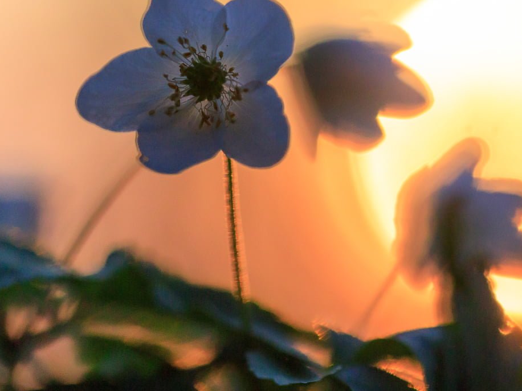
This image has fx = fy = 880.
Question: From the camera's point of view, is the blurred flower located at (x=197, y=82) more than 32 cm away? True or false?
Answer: False.

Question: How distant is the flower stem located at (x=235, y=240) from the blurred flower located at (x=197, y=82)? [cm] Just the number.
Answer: 2.5

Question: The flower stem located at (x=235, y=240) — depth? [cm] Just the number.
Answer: 13.1

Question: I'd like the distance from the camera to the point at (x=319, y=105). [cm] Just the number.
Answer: 15.1

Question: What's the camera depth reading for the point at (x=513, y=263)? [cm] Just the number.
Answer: 14.8

